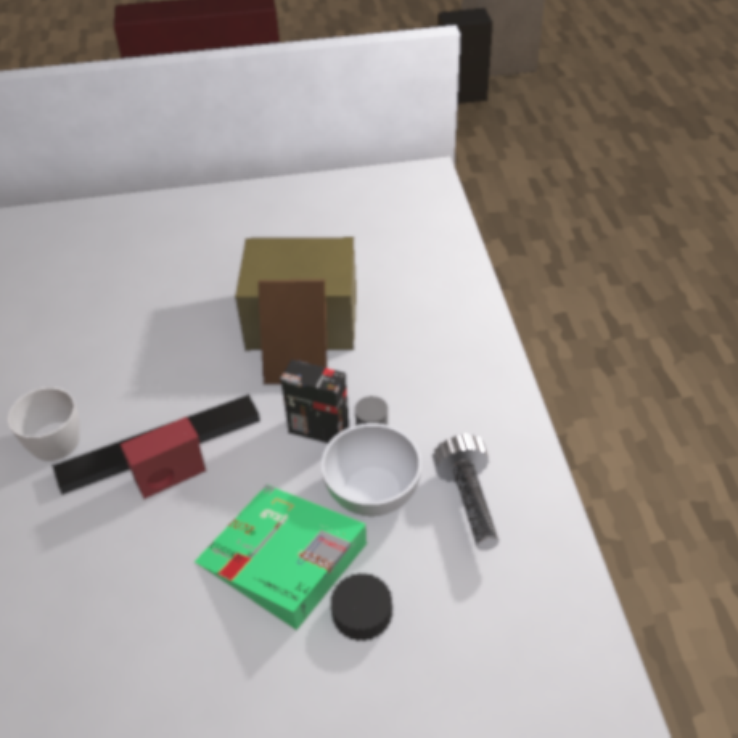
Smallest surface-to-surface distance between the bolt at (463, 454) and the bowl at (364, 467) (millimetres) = 13 millimeters
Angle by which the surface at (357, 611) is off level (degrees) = 0 deg
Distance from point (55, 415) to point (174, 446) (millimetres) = 154 millimeters
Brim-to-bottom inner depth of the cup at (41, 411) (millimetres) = 42 millimeters
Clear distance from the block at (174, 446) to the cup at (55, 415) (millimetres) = 63 millimeters
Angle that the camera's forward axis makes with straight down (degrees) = 43 deg
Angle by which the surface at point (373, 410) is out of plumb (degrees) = 89 deg
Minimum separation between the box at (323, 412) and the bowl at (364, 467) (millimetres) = 14 millimeters
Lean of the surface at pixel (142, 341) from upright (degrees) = 90 deg
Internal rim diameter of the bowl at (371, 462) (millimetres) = 81 millimeters
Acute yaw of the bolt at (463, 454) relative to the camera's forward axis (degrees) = 9 deg
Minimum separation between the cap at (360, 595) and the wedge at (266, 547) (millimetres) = 9 millimeters
